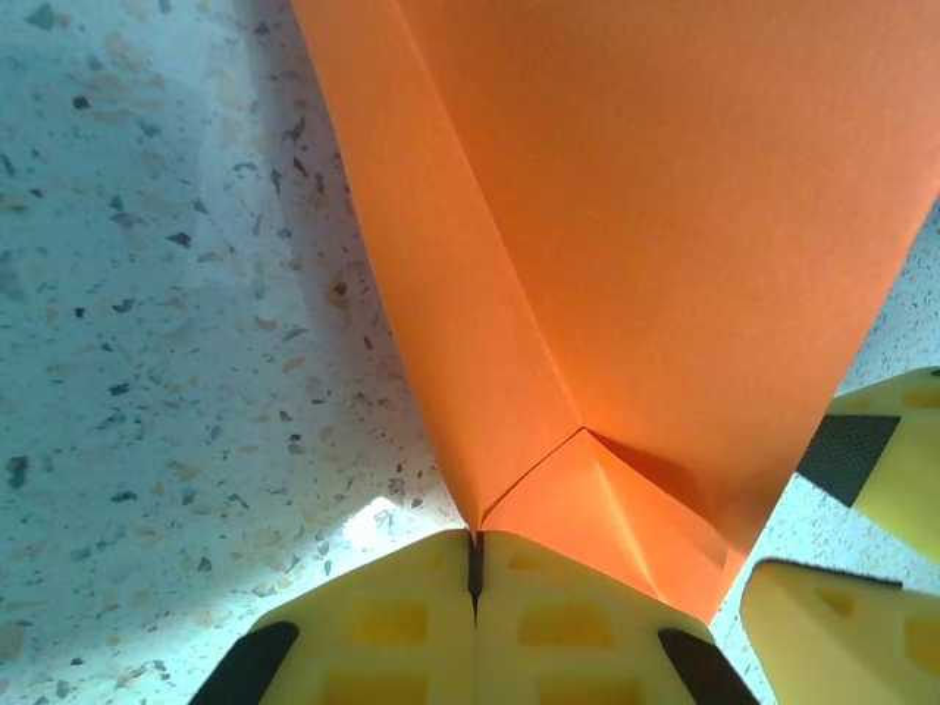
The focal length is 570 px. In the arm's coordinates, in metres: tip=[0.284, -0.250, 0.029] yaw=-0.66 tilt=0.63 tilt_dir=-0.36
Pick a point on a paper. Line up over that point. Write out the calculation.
Paper: at (617, 250)
Where the gripper would land: (420, 508)
Error right in the image ≈ 0.025 m
Error up in the image ≈ 0.048 m
Image right, in the arm's axes = (cos(yaw), sin(yaw)) = (cos(-0.66), sin(-0.66)) = (0.790, -0.613)
Image up, in the arm's axes = (-sin(yaw), cos(yaw)) = (0.613, 0.790)
Move = error right × image right + error up × image up = 0.025 × (0.790, -0.613) + 0.048 × (0.613, 0.790) = (0.049, 0.023) m
Target = tip + move = (0.284, -0.250) + (0.049, 0.023) = (0.333, -0.227) m
Distance to move = √(0.049² + 0.023²) = 0.054 m
Lined up already (within 0.02 m)? 0.054 ≥ 0.02, so no
